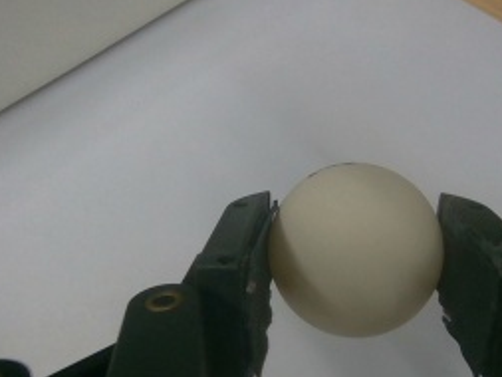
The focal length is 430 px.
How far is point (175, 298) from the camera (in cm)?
6.7
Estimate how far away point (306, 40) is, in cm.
30.0
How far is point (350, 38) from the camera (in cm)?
30.0
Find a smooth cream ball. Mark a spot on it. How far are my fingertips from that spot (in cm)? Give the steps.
Where the fingertips would meet: at (345, 230), depth ≈ 11.2 cm
Smooth cream ball: at (338, 272), depth ≈ 8.5 cm
Ahead = object depth − fingertip depth = 8.5 − 11.2 = -2.7 cm
Right of the fingertips ≈ -0.3 cm
Down from the fingertips ≈ 0.7 cm
Distance = √(ahead² + right² + down²) = √((-2.7)² + (-0.3)² + 0.7²) = 2.8 cm
